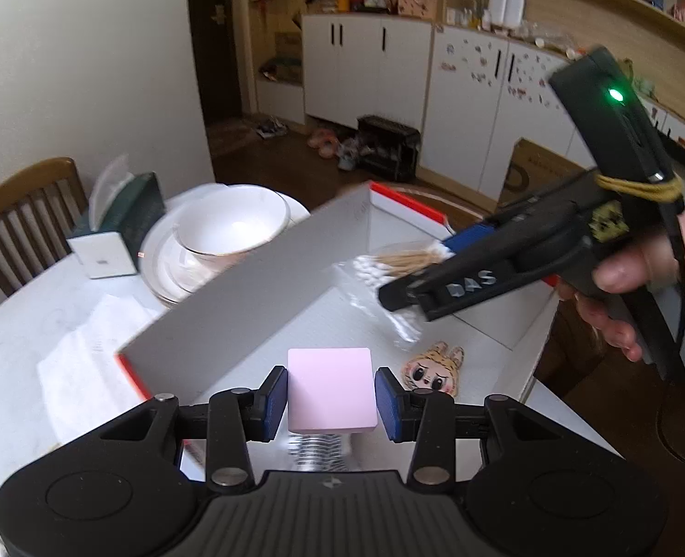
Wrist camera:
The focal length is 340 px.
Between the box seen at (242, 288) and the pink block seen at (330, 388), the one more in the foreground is the pink block.
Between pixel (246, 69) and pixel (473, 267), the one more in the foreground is pixel (473, 267).
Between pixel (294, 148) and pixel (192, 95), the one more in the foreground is pixel (192, 95).
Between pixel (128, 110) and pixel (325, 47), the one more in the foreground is pixel (128, 110).
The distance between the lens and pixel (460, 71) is 57.9 in.
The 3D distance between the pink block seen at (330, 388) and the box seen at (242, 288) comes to 5.9 in.
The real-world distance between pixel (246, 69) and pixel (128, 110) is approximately 81.5 in.
